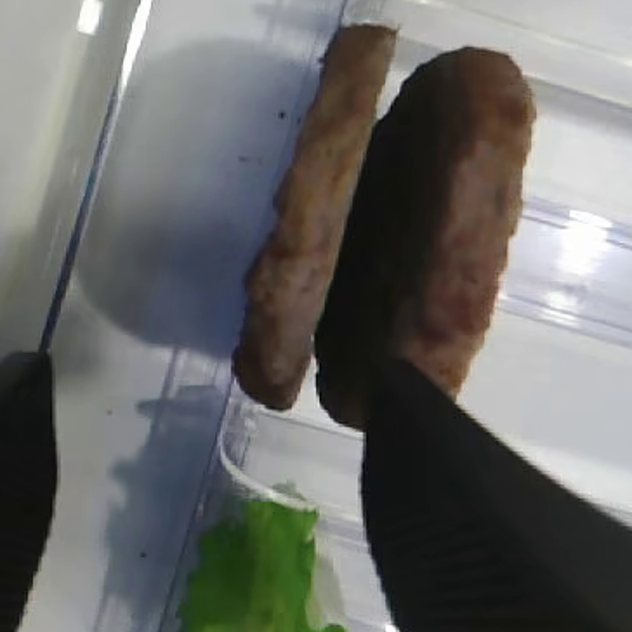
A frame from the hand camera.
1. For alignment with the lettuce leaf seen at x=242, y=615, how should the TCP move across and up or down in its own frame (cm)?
0.6cm right, 11.0cm down
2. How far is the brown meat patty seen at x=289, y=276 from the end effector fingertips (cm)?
approximately 4.2cm
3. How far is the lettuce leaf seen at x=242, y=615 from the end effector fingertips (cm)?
approximately 12.8cm
